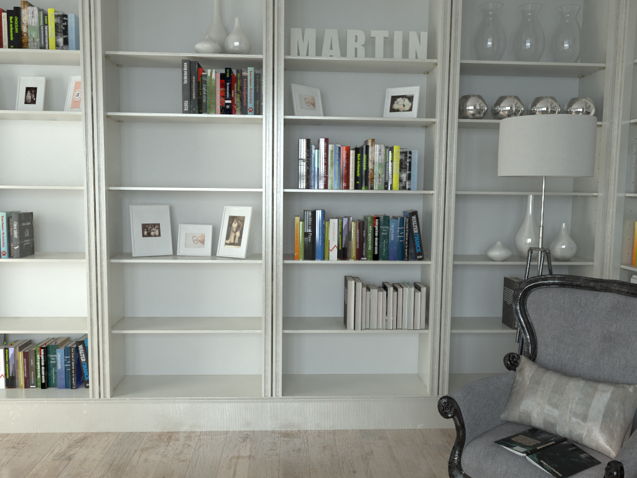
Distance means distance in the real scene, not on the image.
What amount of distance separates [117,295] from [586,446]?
8.49ft

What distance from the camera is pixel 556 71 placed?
3293 millimetres

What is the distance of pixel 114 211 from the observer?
3261 mm

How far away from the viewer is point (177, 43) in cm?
333

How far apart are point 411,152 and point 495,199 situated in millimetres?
731

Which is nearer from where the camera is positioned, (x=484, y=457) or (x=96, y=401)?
(x=484, y=457)

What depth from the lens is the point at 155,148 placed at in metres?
3.38

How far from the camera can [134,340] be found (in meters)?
3.49

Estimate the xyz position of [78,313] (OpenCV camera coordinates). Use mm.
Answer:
(-1502, 470, 3455)

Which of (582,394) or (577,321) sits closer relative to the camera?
(582,394)

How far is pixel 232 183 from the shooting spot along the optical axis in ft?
11.2

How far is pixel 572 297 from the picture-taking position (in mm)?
2425

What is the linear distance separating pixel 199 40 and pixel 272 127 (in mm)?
761

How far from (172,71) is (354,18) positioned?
1154 mm

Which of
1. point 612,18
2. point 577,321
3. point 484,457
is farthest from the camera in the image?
point 612,18

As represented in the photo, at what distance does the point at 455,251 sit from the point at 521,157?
1127 mm

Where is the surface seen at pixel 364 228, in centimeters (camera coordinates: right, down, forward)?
(27, -6, 320)

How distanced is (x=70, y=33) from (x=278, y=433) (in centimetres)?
255

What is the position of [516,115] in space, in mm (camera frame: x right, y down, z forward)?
(1130, -704, 3146)

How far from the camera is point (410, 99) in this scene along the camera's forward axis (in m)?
3.17

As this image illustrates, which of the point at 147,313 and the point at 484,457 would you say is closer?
the point at 484,457

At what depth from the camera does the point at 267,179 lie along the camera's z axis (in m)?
3.07

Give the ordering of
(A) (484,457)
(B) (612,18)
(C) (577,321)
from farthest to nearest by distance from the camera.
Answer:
(B) (612,18) > (C) (577,321) > (A) (484,457)
